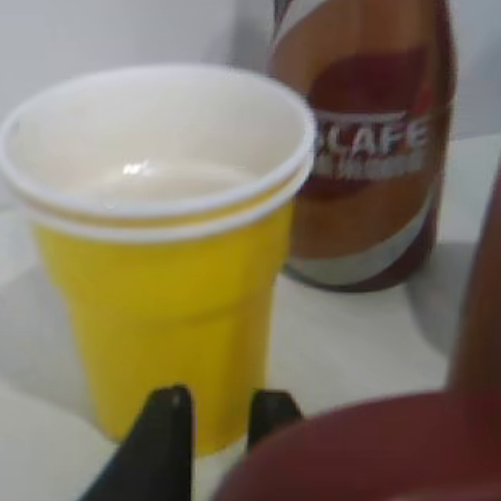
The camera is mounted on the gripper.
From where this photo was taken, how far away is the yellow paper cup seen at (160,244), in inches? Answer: It's about 6 inches away.
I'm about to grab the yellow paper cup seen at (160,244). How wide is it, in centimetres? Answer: That'd be about 6 centimetres.
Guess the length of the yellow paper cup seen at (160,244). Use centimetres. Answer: About 9 centimetres.
